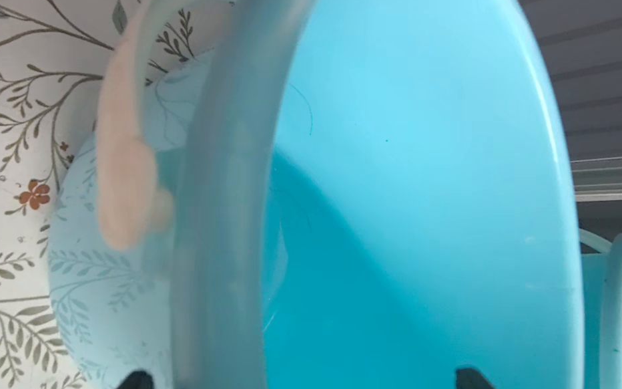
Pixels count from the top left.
Judge whether pixel (569, 355) lies more than 30 cm away from the camera. Answer yes or no.
no
Distance from camera: which is greater, pixel (45, 216) or pixel (621, 93)?
pixel (621, 93)
In terms of distance from the camera, does pixel (578, 84) exceed pixel (538, 343)? Answer yes or no.
yes
Estimate depth: pixel (112, 3). (in centimetres)
24.1
How distant is pixel (538, 343) from pixel (621, 93)? (in centimetres)
31.7
Tell me the distance between the camera and pixel (53, 48). (in centimetres)
21.9
